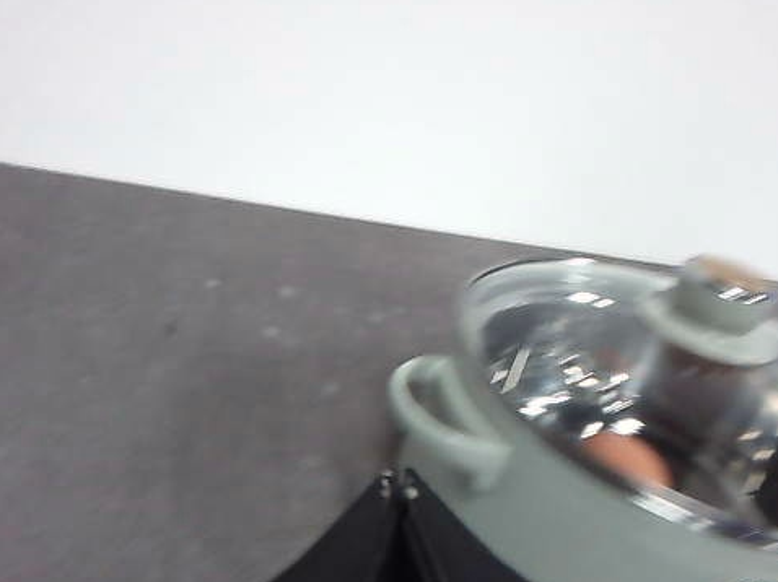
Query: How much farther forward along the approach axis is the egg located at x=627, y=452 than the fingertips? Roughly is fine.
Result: 0.24 m along the approach axis.
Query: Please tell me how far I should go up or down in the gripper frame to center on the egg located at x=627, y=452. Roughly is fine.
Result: It's 0.12 m down.
